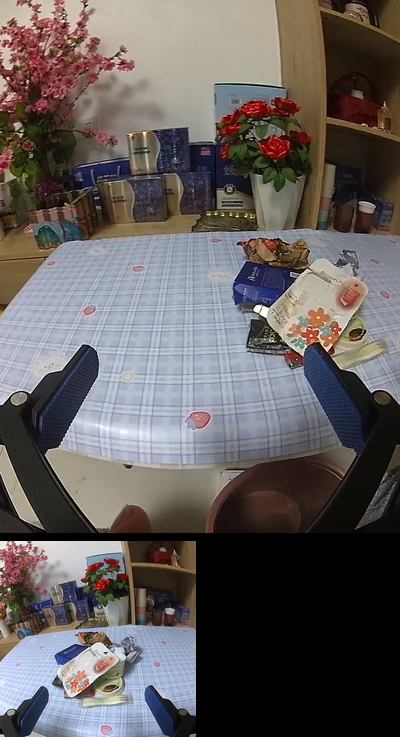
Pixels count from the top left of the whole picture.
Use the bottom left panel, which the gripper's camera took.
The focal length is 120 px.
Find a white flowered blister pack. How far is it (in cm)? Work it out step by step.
Position in the image: (87, 669)
Edges: (63, 685), (108, 649)
Apparent size = √((108 − 63)² + (685 − 649)²) = 58 px
Physical size ≈ 16.8 cm
Depth = focal length × physical size ÷ apparent size = 120 × 16.8 ÷ 58 = 34.8 cm
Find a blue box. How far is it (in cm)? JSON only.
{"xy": [69, 654], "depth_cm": 41.1}
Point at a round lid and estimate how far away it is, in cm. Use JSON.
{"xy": [109, 686], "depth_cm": 31.9}
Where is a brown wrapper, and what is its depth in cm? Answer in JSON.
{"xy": [91, 638], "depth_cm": 44.6}
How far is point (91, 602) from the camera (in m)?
0.867
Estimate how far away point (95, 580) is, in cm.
51.5
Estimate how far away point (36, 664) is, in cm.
48.9
